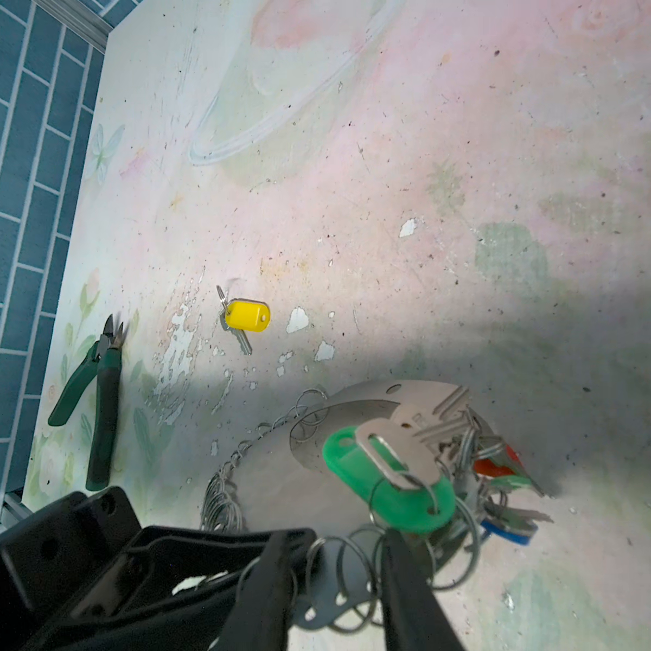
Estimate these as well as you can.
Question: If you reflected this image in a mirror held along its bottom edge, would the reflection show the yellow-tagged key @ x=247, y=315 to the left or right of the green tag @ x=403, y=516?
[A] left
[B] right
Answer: A

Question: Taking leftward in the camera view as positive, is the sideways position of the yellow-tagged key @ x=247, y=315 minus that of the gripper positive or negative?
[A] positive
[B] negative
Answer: A

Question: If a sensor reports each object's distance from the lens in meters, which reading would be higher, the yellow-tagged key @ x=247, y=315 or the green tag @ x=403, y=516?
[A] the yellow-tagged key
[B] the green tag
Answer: A

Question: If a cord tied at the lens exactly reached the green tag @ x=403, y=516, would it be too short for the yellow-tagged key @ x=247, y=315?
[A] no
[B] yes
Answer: B

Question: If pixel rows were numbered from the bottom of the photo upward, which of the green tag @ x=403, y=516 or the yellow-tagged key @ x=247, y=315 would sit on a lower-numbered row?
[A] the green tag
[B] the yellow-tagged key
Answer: A

